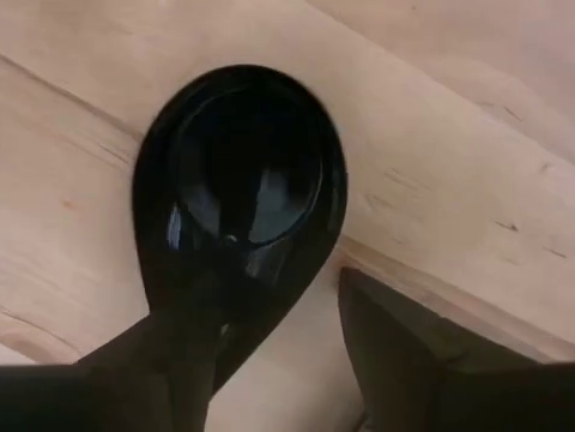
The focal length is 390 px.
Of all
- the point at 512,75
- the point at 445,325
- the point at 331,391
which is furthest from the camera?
the point at 331,391

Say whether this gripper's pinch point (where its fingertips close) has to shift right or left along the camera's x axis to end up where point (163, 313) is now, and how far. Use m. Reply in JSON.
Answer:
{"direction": "left", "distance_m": 0.023}

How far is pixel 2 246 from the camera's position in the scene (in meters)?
0.112

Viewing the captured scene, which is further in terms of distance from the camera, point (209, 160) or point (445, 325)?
point (209, 160)

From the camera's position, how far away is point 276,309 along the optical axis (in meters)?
0.110

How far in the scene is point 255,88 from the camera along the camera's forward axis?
9.4 cm

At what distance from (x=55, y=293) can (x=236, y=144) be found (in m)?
0.078

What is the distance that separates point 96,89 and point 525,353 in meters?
0.142

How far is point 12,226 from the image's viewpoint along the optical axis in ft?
0.361

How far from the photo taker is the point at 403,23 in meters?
0.092

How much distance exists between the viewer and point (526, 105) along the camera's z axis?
0.098m

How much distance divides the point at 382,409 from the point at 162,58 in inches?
3.77

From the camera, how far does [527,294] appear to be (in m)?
0.114

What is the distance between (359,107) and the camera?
0.322 ft

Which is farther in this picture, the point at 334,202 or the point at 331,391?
the point at 331,391

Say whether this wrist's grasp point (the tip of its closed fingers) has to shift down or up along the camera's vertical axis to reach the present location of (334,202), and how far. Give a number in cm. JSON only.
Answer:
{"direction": "up", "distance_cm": 2.3}

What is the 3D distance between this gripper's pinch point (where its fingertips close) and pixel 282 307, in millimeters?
7

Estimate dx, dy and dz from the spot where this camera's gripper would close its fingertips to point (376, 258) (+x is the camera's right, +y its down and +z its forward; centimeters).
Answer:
(2.5, -0.7, 0.2)

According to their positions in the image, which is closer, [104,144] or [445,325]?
[445,325]

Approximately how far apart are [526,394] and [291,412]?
9.7 cm

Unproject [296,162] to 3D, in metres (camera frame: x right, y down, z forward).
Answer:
(0.002, -0.013, 0.097)

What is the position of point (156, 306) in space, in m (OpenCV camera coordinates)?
(-0.039, 0.027, 0.112)

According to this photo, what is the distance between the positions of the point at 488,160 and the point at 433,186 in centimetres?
1.4

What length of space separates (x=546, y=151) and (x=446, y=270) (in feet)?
0.125

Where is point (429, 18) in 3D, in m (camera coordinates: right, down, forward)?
(0.032, -0.045, 0.092)

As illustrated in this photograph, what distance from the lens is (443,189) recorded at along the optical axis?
105 mm

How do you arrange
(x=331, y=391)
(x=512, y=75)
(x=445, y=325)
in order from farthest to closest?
(x=331, y=391)
(x=512, y=75)
(x=445, y=325)
